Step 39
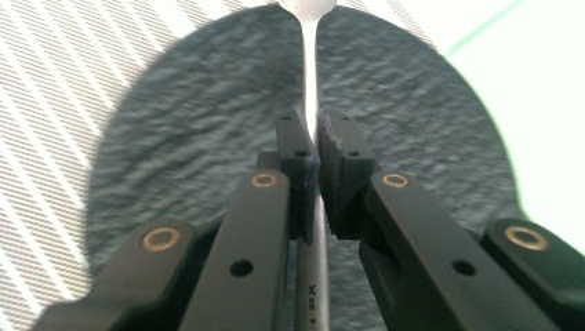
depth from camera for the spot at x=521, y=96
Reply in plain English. Around 7.8 in.
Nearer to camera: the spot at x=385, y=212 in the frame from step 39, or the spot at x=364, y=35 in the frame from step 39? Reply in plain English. The spot at x=385, y=212 in the frame from step 39, by the look of it.
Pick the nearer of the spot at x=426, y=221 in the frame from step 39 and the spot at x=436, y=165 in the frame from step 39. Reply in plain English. Looks like the spot at x=426, y=221 in the frame from step 39.
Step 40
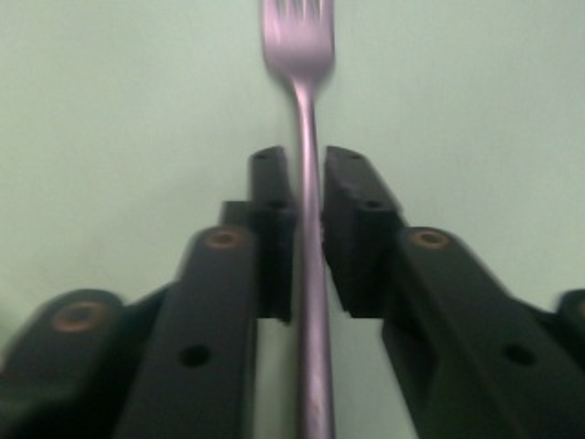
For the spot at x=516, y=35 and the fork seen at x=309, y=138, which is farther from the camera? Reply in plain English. That's the spot at x=516, y=35.
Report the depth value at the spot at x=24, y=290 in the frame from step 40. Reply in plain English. Looks like 4.2 in.
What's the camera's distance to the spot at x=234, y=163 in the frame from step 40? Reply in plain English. The spot at x=234, y=163 in the frame from step 40 sits about 4.9 in away.
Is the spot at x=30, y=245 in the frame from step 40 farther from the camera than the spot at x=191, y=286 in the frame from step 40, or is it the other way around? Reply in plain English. I'd go with the spot at x=30, y=245 in the frame from step 40.
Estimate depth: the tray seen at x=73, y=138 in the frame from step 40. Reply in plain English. The depth is 4.5 in.
